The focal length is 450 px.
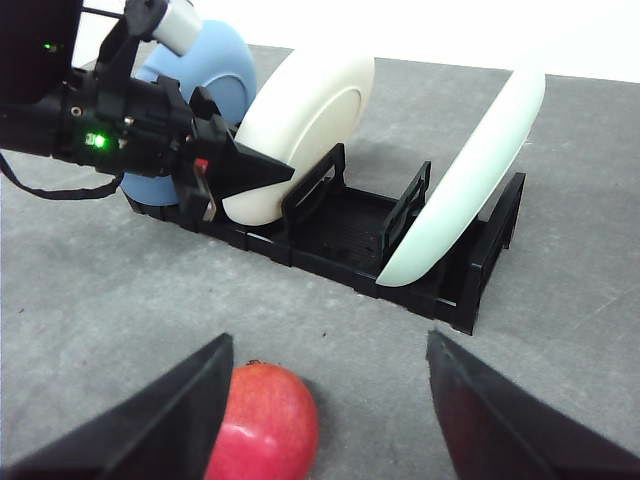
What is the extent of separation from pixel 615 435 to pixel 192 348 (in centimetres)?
31.3

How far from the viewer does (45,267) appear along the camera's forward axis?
0.473 metres

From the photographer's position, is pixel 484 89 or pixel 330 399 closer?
pixel 330 399

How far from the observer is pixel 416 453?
0.980 ft

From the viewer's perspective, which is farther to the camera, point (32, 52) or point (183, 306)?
point (183, 306)

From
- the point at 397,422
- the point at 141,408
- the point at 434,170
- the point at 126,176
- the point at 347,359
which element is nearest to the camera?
the point at 141,408

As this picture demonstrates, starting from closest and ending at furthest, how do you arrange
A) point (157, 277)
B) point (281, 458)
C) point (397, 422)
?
point (281, 458) < point (397, 422) < point (157, 277)

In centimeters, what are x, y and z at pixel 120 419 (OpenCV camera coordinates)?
(-3.7, 3.2, 8.1)

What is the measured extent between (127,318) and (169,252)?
0.273ft

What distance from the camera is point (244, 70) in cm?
44.5

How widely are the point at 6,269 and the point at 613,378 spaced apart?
0.566 m

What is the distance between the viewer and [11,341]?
1.334 feet

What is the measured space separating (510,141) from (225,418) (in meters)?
0.225

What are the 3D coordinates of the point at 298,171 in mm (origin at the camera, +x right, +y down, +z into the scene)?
(-26, -57, 385)

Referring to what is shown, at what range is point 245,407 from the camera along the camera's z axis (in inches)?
10.11

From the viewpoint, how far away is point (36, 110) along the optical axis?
0.930 ft

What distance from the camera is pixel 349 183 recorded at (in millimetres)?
518

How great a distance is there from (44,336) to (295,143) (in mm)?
285

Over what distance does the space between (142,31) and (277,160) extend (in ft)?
0.408

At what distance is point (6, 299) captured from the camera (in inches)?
17.57

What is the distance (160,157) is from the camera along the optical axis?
324 mm

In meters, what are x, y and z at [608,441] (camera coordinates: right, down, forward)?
(0.046, 0.034, 0.075)

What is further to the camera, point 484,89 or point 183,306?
point 484,89
